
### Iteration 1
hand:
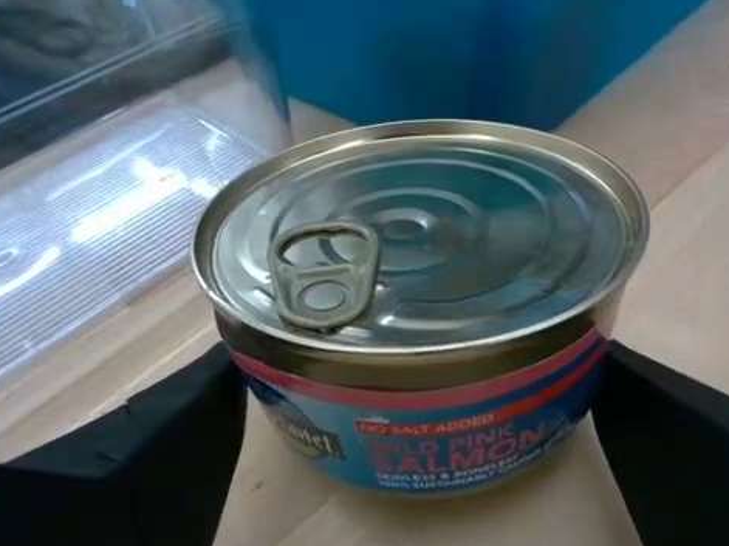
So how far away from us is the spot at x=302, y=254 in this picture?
around 0.096 metres
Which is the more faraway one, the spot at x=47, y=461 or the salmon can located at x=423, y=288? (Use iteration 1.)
the salmon can located at x=423, y=288

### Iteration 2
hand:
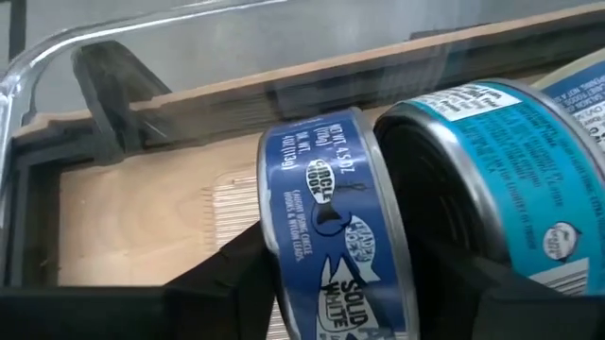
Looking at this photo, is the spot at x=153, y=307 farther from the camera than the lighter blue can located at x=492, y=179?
no
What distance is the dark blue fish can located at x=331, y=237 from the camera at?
around 0.073 metres
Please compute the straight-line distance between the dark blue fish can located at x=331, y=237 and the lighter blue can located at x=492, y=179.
around 0.043 metres
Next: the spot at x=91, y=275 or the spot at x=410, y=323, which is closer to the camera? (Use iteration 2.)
the spot at x=410, y=323
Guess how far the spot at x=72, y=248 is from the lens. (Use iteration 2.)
around 0.162 metres
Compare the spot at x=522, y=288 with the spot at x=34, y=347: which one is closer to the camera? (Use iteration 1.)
the spot at x=522, y=288
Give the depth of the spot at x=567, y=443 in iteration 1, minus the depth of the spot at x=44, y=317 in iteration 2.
0.075 metres
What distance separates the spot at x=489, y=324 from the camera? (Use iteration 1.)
around 0.079 metres
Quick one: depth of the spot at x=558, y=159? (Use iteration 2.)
around 0.077 metres
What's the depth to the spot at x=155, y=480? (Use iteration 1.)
around 0.066 metres
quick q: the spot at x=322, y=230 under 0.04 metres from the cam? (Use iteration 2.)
no
